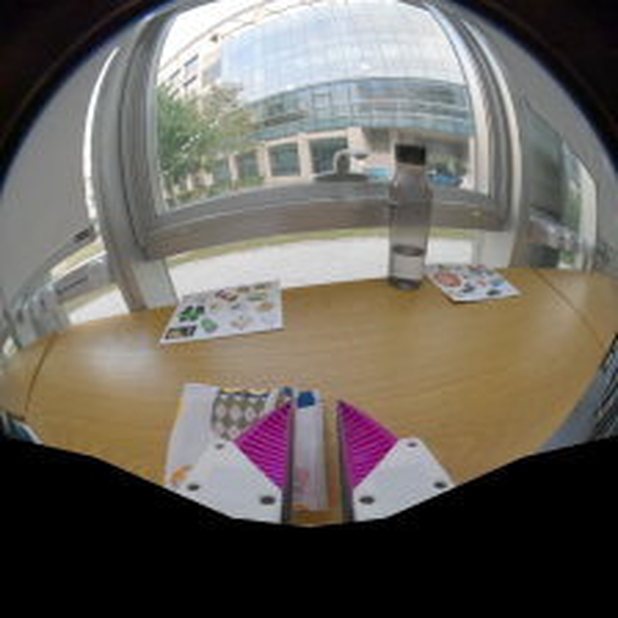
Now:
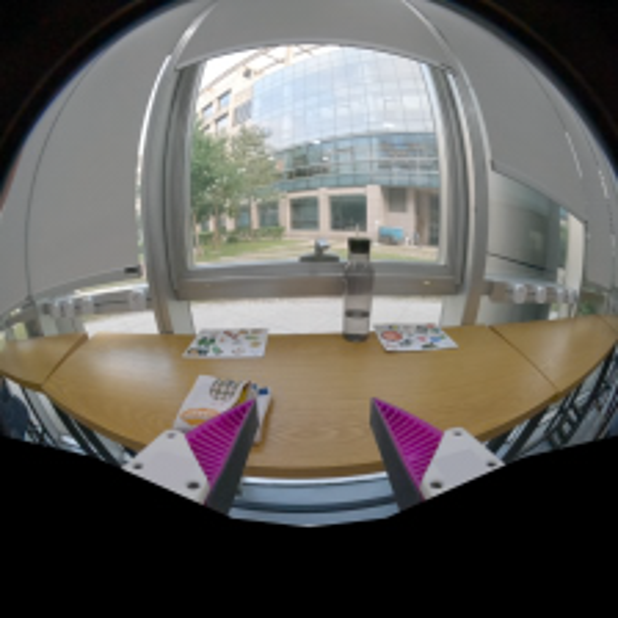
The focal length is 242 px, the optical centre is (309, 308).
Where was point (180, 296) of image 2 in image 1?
[150, 254]
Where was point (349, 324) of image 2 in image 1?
[397, 265]
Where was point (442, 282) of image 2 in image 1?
[489, 214]
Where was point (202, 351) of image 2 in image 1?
[188, 330]
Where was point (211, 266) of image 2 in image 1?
[187, 206]
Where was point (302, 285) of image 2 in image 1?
[321, 215]
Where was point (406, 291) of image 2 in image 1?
[454, 222]
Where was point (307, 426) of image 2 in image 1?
hidden
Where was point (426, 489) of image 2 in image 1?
on the gripper
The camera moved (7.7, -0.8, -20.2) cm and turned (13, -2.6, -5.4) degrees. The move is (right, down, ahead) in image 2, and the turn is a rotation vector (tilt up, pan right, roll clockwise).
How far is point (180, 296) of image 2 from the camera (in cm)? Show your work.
Match in image 1: (150, 254)
Lens distortion: too large to triangulate
Depth ≈ 68.3 cm
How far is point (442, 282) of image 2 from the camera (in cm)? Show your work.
Match in image 1: (489, 214)
Lens distortion: too large to triangulate
Depth ≈ 65.9 cm
